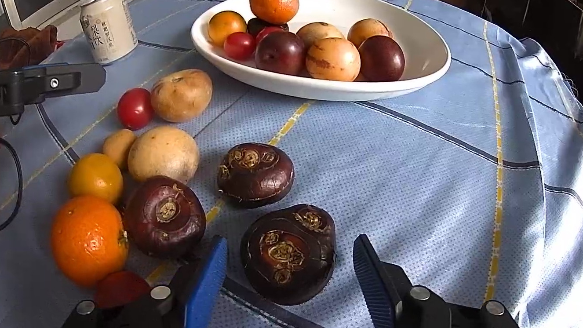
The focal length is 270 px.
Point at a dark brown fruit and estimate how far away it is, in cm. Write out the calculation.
Location: (289, 246)
Opposite edges: (241, 255), (334, 254)
Apparent size = √((334 - 241)² + (255 - 254)²) = 93 px
Real size ≈ 4.1 cm
Depth = focal length · real size / apparent size = 270 · 4.1 / 93 = 11.9 cm
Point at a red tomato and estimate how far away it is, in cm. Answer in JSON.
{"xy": [135, 111], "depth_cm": 17.0}
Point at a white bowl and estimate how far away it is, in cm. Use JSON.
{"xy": [428, 55], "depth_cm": 23.0}
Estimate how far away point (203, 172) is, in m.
0.16
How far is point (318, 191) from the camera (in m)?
0.15
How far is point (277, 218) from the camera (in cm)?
11.9
